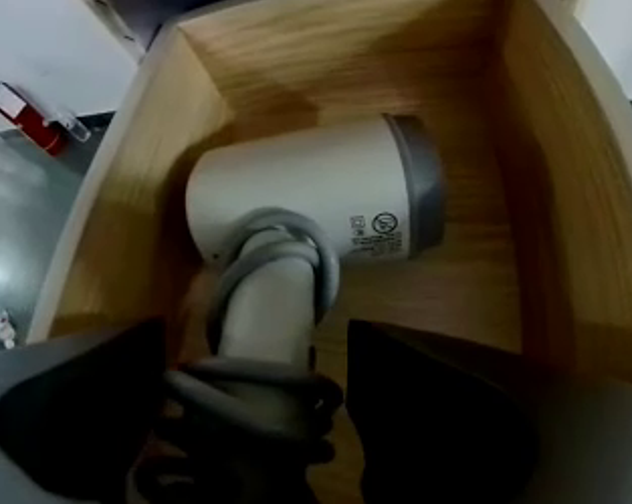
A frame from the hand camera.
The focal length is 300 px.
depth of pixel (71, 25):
22.2 inches.
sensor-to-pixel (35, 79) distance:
31.8 inches.
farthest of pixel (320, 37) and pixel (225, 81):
Pixel (225, 81).
